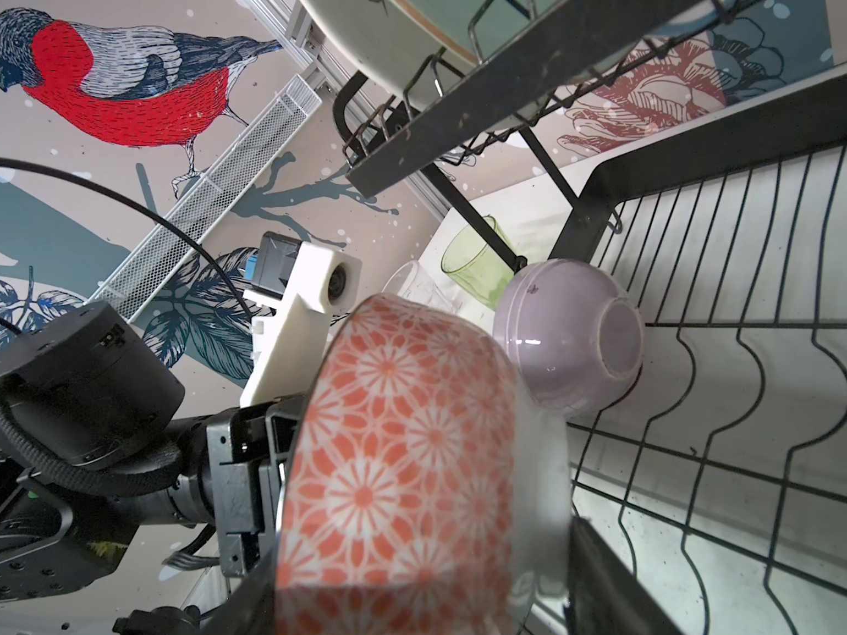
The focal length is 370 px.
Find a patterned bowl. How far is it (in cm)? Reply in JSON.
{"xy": [425, 520], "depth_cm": 7.5}
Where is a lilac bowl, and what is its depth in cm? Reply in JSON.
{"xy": [568, 326], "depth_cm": 23.1}
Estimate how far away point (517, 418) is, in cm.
9.3
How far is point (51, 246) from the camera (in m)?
0.532
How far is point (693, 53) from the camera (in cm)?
41.3
